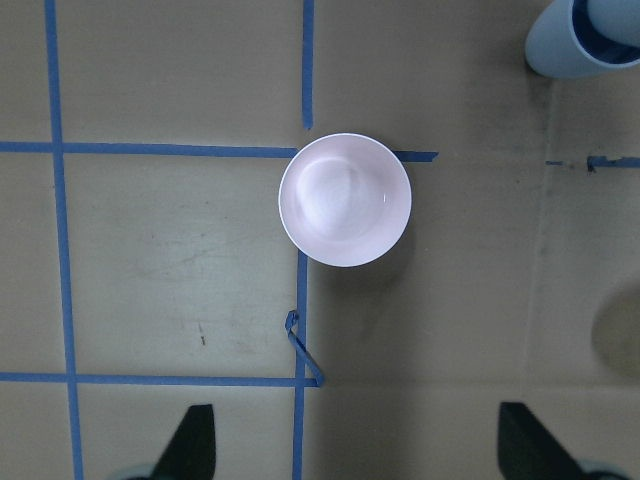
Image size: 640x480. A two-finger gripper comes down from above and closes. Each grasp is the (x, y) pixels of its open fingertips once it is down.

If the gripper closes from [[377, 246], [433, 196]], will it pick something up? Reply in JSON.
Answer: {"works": false, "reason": "finger_hits_object"}

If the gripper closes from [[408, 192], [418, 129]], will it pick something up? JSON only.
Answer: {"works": false, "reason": "finger_hits_object"}

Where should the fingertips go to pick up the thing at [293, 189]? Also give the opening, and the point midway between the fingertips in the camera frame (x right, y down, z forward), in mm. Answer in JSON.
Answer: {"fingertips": [[361, 187], [407, 159]], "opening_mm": 50, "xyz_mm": [56, -62, 437]}

